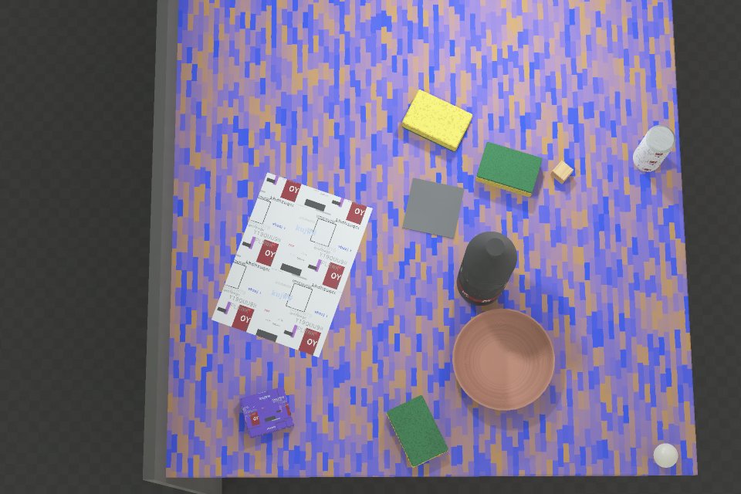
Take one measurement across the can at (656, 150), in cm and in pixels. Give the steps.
Actual size ≈ 5.1 cm
Endpoints: (642, 139), (665, 157)
Apparent size = sqrt((665 - 642)^2 + (157 - 139)^2) = 29 px
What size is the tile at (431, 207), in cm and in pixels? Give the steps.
Actual size ≈ 9.7 cm
Endpoints: (408, 203), (458, 213)
Apparent size = sqrt((458 - 408)^2 + (213 - 203)^2) = 51 px
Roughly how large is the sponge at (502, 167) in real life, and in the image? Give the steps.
Actual size ≈ 10.8 cm
Endpoints: (480, 161), (537, 178)
Apparent size = sqrt((537 - 480)^2 + (178 - 161)^2) = 59 px
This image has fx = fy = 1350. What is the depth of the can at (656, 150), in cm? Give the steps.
Distance = focal length * actual size / apparent size = 1350 * 5.1 / 29 = 237.4 cm
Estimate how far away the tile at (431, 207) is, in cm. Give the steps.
Distance = focal length * actual size / apparent size = 1350 * 9.7 / 51 = 256.8 cm
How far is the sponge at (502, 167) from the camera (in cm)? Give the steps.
Distance = focal length * actual size / apparent size = 1350 * 10.8 / 59 = 247.1 cm
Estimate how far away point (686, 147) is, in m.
3.506
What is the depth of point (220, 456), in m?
2.436
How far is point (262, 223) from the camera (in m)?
2.527
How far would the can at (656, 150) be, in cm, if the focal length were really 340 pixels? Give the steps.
Distance = focal length * actual size / apparent size = 340 * 5.1 / 29 = 59.8 cm
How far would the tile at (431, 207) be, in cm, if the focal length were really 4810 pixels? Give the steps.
Distance = focal length * actual size / apparent size = 4810 * 9.7 / 51 = 914.8 cm
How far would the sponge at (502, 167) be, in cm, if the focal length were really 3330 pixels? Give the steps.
Distance = focal length * actual size / apparent size = 3330 * 10.8 / 59 = 609.6 cm
